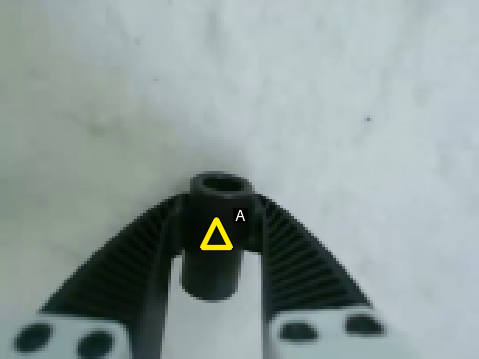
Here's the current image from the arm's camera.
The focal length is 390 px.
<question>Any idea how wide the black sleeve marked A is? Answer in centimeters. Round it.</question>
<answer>2 cm</answer>
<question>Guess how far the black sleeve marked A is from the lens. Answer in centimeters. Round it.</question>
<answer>11 cm</answer>
